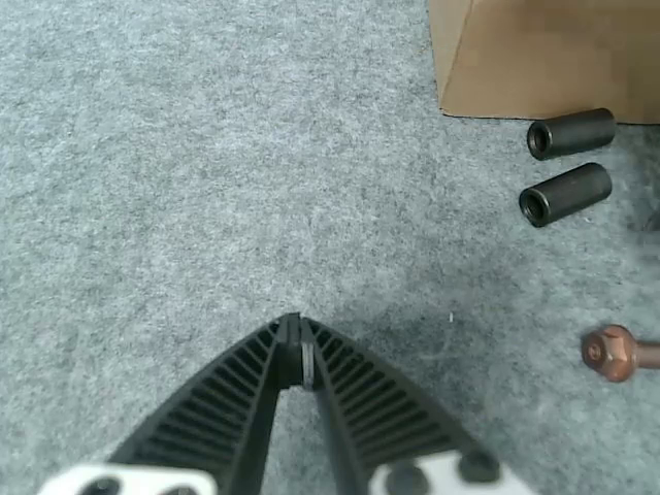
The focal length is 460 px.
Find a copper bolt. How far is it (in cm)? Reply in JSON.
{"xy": [613, 353], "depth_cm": 16.2}
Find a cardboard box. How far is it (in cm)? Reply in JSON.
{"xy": [528, 59], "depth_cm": 20.2}
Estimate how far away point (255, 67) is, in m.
0.25
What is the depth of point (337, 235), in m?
0.20
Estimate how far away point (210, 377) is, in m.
0.10
